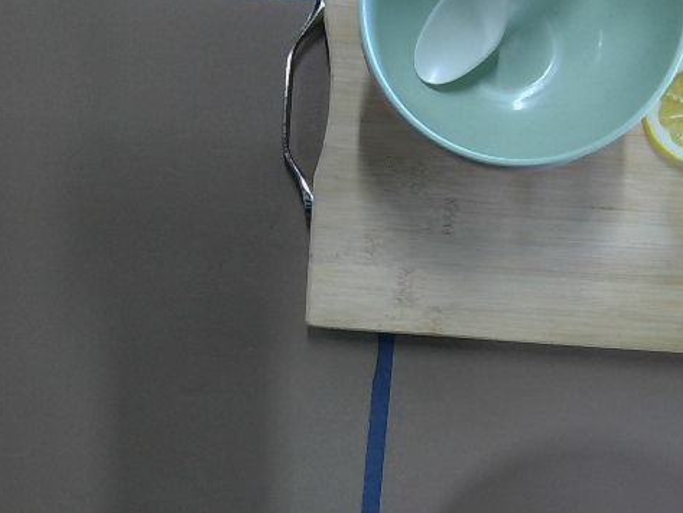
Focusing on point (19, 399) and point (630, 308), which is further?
point (19, 399)

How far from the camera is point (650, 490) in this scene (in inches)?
13.74

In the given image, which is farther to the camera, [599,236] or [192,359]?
[192,359]

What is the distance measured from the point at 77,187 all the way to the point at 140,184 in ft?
0.111

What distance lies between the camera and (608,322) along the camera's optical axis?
0.343 metres

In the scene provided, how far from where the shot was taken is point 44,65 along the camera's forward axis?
36.6cm

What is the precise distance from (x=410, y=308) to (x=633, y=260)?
119 mm

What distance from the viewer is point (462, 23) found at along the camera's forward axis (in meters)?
0.308

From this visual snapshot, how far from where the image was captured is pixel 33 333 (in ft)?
1.208

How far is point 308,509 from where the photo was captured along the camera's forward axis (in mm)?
360

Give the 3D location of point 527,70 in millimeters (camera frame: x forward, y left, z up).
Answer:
(322, -91, 91)

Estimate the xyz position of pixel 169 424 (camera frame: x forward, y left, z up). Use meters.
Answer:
(0.364, 0.092, -0.090)

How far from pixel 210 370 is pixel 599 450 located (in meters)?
0.214

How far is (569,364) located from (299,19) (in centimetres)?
23.3

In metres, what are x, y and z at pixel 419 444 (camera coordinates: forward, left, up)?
(0.356, -0.042, -0.101)

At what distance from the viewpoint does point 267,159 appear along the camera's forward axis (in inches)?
14.15

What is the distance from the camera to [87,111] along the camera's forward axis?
0.365m

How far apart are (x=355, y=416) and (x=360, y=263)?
0.273ft

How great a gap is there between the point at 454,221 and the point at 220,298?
131mm

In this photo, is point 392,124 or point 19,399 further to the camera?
point 19,399

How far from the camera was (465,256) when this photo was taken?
1.132 feet
